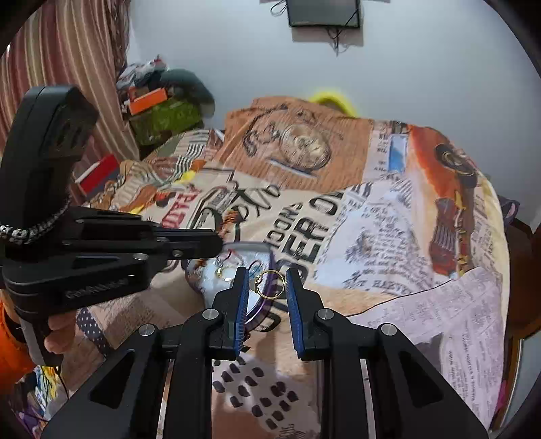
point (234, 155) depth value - 48.1 cm
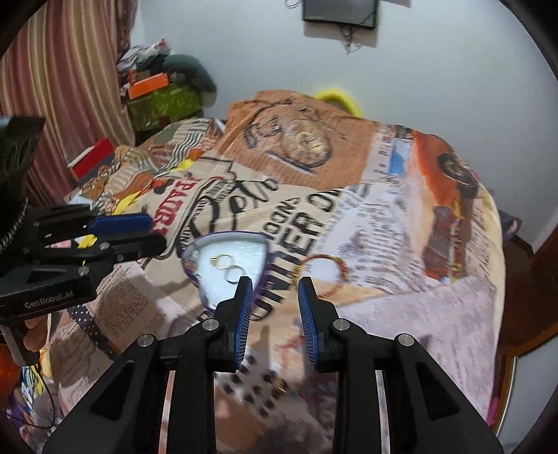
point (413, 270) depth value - 22.2 cm
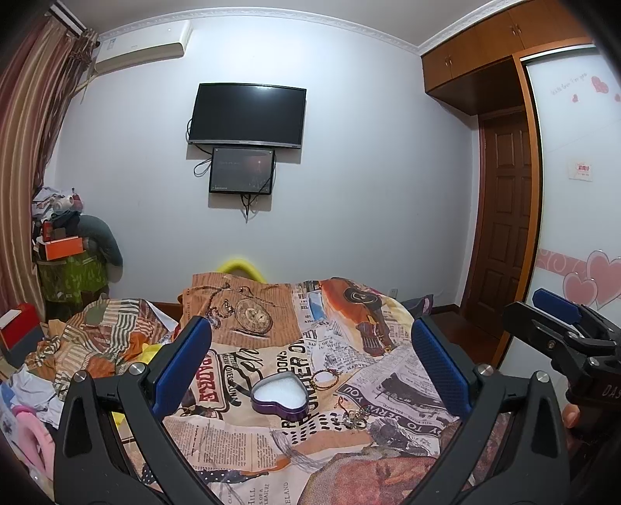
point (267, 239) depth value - 156.9 cm
